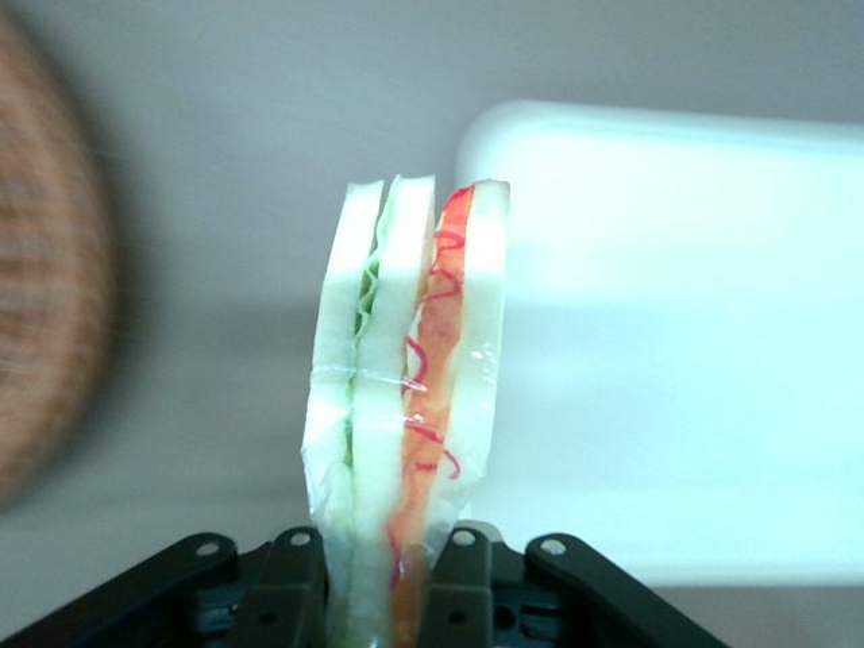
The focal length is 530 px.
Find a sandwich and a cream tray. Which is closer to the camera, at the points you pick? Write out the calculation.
Sandwich: at (404, 407), depth: about 13.0 cm
Cream tray: at (674, 351), depth: about 29.1 cm
Comparison: 13.0 < 29.1
Closer: sandwich
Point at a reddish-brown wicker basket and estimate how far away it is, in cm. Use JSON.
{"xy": [47, 351], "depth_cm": 23.5}
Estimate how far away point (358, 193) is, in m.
0.16
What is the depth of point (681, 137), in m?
0.27
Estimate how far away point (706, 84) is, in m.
0.26
